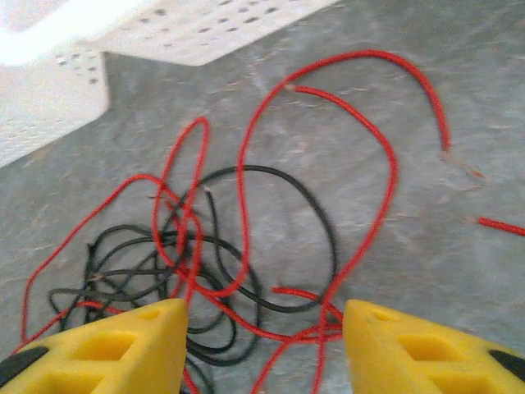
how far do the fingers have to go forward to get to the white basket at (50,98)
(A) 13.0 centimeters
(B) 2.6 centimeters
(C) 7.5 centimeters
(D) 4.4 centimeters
A
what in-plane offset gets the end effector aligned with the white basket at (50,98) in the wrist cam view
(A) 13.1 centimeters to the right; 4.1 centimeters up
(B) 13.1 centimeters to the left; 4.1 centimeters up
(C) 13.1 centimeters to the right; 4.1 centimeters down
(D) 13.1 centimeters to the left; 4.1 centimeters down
B
